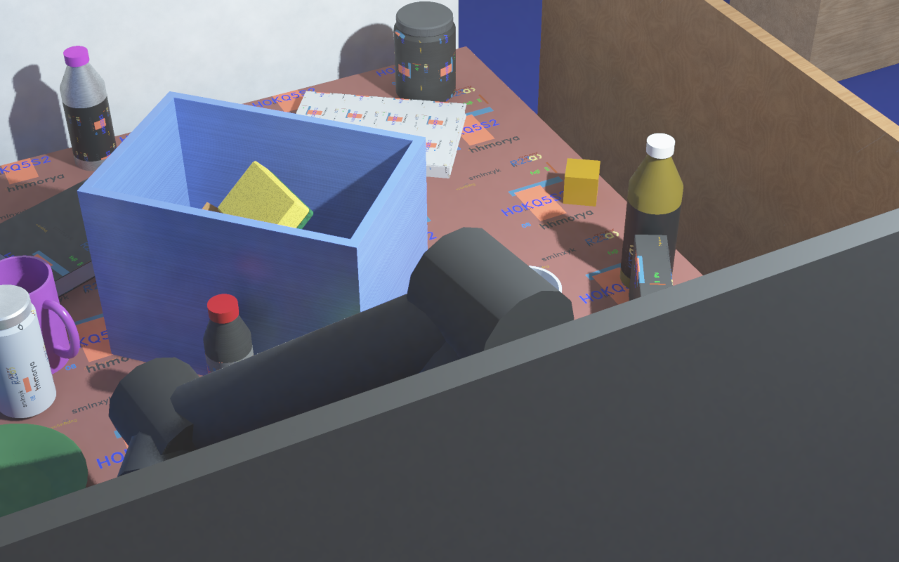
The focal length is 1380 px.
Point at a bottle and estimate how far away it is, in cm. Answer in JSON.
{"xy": [652, 201], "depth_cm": 151.2}
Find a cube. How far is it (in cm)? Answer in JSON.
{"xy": [581, 182], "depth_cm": 170.7}
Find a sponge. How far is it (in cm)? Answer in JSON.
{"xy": [265, 199], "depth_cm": 141.2}
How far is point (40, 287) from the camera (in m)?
1.429
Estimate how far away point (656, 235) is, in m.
1.533
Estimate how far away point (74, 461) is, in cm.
136.7
